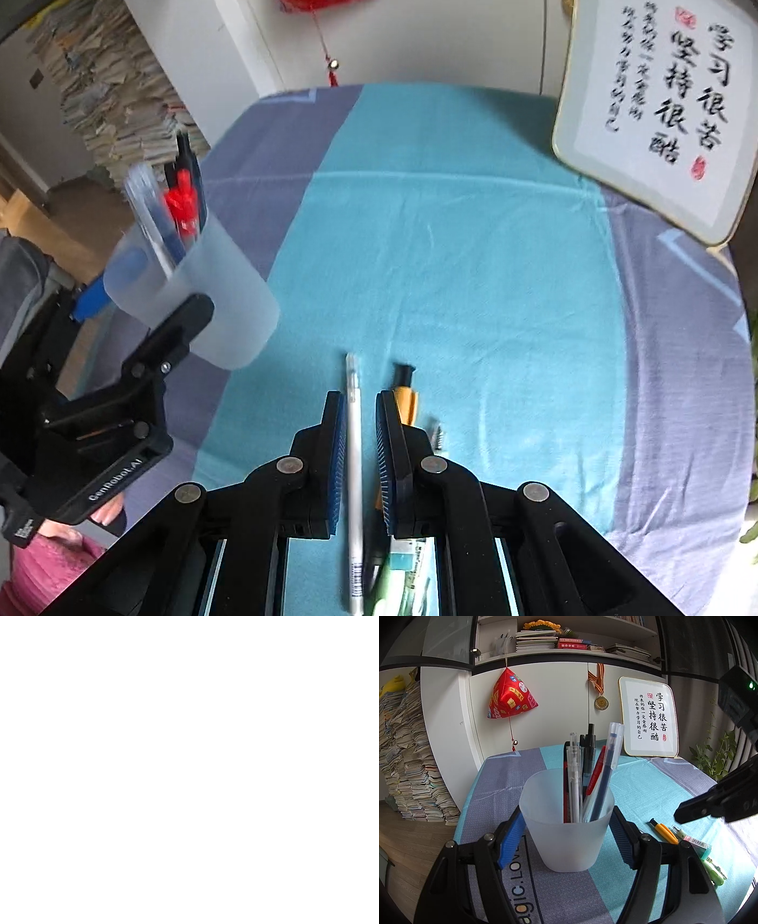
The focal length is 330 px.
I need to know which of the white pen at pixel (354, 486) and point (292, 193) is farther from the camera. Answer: point (292, 193)
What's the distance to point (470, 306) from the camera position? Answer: 20.0 centimeters
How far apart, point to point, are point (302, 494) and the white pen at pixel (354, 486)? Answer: 10.1 centimeters
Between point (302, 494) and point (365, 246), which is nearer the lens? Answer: point (302, 494)
